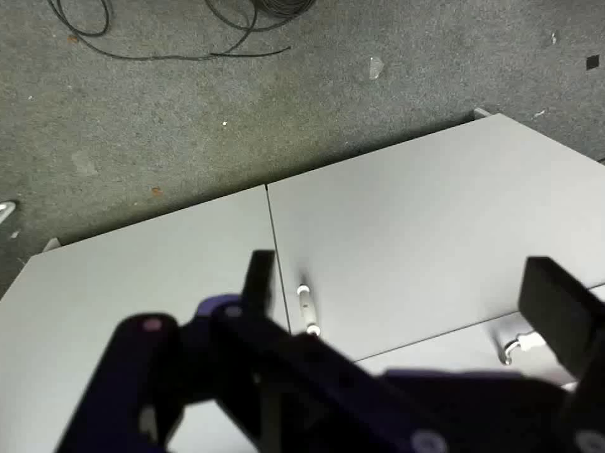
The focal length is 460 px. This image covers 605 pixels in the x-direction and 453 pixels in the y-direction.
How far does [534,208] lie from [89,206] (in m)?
1.085

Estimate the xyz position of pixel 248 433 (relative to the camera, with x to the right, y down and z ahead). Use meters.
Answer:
(-0.013, 0.049, 0.108)

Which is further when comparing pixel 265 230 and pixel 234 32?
pixel 234 32

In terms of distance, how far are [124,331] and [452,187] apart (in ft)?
2.868

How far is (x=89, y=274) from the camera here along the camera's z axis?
0.992m

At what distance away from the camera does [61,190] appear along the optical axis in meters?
1.228

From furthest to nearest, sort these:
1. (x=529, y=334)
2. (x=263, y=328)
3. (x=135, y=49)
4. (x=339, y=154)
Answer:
(x=339, y=154) → (x=135, y=49) → (x=529, y=334) → (x=263, y=328)

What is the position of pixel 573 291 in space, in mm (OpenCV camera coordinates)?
(77, 19, 132)

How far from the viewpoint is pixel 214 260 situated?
2.972 feet

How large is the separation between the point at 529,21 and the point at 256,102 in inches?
28.43

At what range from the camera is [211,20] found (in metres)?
1.085

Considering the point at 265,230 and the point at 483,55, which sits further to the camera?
the point at 483,55

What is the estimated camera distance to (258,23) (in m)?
1.100

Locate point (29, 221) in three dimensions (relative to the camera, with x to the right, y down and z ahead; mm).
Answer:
(-740, -15, 1253)

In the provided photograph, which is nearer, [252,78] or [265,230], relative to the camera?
[265,230]

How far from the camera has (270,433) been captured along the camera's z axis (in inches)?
3.99

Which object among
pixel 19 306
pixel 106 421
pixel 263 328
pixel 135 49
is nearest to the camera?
pixel 106 421

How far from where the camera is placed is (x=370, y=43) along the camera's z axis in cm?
115.1

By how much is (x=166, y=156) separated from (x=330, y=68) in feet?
1.587

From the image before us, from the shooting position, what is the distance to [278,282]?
784 millimetres

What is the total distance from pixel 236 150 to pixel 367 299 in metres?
0.685

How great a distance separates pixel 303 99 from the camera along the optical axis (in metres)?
1.194

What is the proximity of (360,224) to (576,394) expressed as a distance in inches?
31.57
